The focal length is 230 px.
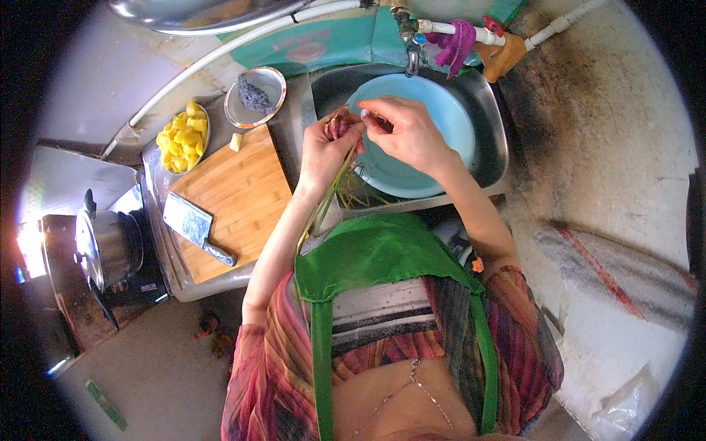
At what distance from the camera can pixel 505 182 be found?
499 mm

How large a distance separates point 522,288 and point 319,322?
0.256 metres

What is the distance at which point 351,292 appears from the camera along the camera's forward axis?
21.6 centimetres

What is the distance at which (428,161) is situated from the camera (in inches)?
9.93

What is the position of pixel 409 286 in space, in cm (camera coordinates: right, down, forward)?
(4.6, 6.1, 21.2)

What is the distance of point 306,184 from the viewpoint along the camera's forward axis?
0.880 ft

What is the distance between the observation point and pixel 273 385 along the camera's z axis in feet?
0.520

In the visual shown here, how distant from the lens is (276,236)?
291 millimetres

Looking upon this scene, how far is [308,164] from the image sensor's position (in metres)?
0.265

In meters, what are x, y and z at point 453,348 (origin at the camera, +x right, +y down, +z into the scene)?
(0.083, 0.112, 0.169)

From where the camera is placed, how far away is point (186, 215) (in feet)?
1.499

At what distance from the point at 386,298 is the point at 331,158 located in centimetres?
16.9

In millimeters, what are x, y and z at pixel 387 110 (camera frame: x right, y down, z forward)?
(28, -127, 228)

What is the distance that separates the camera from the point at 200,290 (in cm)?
53.1
